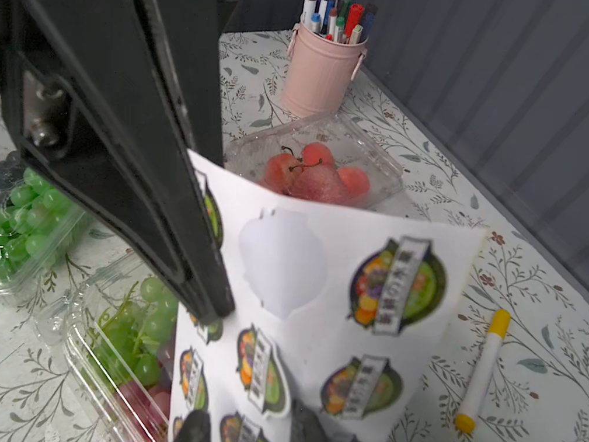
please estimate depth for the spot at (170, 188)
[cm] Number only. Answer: 8.3
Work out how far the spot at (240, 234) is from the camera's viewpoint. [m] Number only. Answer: 0.083
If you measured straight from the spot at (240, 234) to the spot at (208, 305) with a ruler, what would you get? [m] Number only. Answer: 0.020
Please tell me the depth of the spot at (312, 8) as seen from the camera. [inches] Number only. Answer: 19.9
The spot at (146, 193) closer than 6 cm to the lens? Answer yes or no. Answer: no
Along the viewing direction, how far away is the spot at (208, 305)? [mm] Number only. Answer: 91
